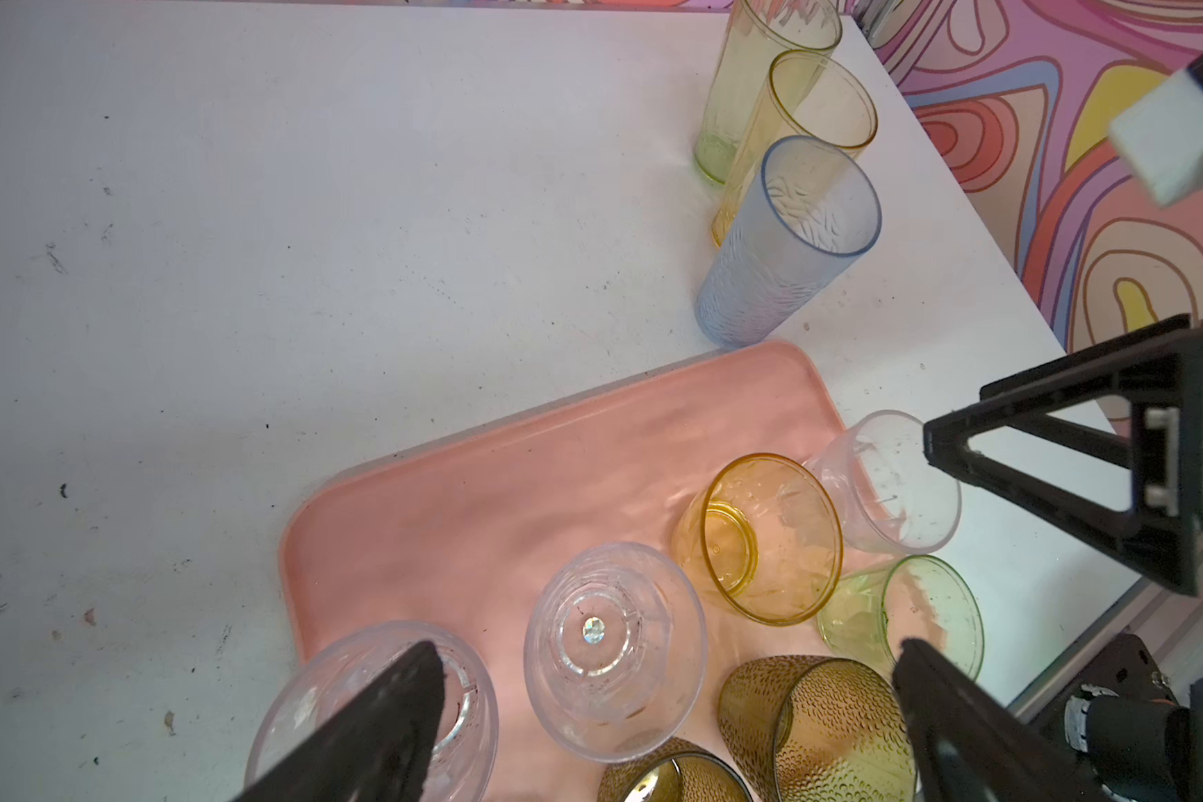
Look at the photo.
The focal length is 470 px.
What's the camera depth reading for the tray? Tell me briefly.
279mm, roughly.
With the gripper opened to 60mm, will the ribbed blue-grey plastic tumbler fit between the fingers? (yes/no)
No.
